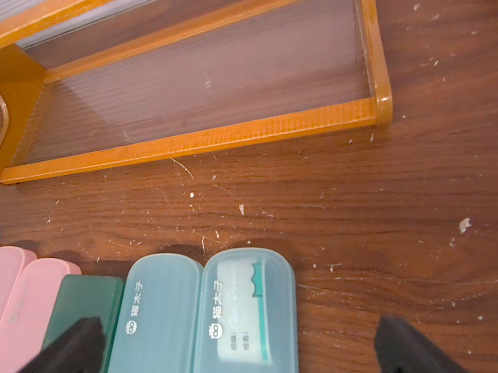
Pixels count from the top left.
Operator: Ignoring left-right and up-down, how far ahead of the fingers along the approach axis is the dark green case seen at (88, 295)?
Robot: Approximately 13.4 cm.
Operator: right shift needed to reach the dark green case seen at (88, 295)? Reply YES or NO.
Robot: NO.
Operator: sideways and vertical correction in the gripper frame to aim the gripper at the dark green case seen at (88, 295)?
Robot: Left 13.0 cm, down 13.6 cm.
